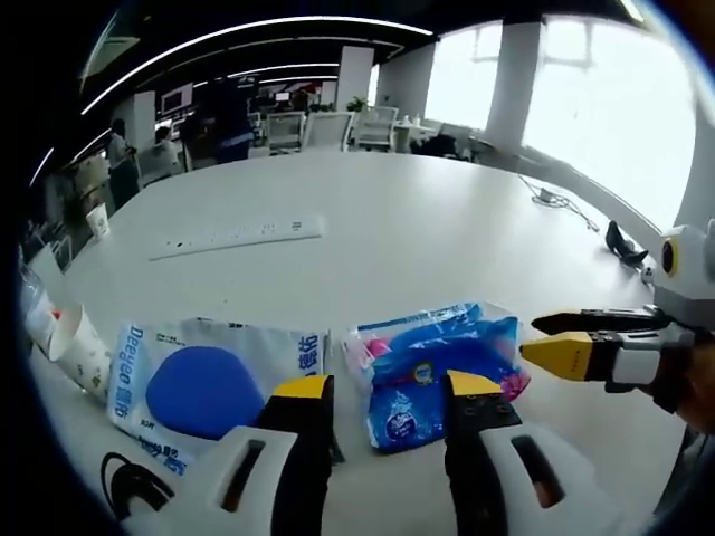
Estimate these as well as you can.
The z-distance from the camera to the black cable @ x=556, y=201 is 72 centimetres.
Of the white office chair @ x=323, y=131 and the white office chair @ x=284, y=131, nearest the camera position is the white office chair @ x=323, y=131.
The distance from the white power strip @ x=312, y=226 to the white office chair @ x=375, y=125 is 292 centimetres.
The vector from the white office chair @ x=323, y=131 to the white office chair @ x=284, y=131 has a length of 112 centimetres.
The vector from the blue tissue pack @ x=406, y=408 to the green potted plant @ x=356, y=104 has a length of 354 centimetres.
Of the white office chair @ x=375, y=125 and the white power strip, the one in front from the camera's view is the white power strip.
